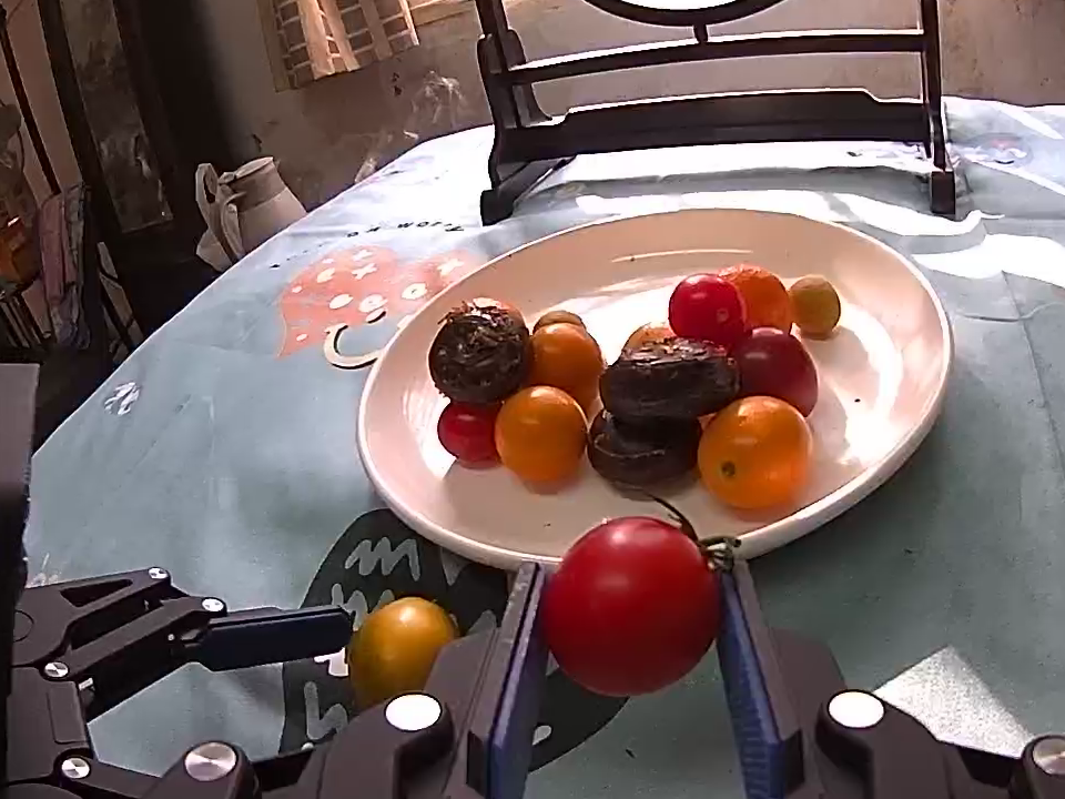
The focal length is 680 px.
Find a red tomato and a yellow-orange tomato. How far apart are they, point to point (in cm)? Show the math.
Red tomato: at (631, 604), depth ≈ 10.7 cm
Yellow-orange tomato: at (403, 646), depth ≈ 18.6 cm
Offset across the image ≈ 7.9 cm
Depth offset = 18.6 - 10.7 = 7.9 cm
Total distance = √(offset across the image² + depth offset²) = √(7.9² + 7.9²) = 11.2 cm
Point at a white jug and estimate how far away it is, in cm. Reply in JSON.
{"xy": [243, 206], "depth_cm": 96.6}
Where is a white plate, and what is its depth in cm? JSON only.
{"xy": [910, 306], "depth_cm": 28.2}
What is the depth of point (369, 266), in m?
0.47
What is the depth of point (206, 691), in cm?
21.3
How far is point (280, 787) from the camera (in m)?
0.07
